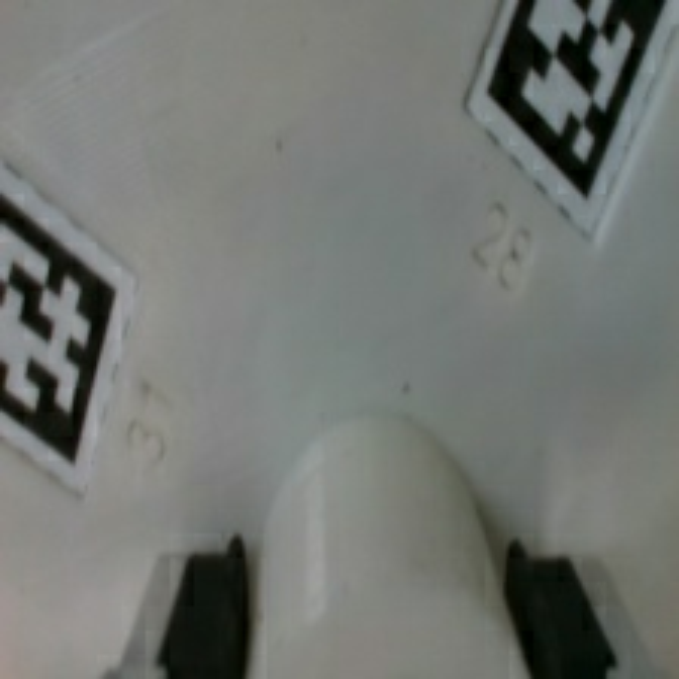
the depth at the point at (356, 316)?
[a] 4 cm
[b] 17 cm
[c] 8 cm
c
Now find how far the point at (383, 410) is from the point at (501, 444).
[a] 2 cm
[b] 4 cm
a
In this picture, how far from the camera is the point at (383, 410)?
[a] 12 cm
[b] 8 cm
b
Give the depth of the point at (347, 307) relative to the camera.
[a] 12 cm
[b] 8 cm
b
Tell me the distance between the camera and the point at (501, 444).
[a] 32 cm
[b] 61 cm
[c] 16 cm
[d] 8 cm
d
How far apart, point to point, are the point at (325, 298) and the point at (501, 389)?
3 cm.
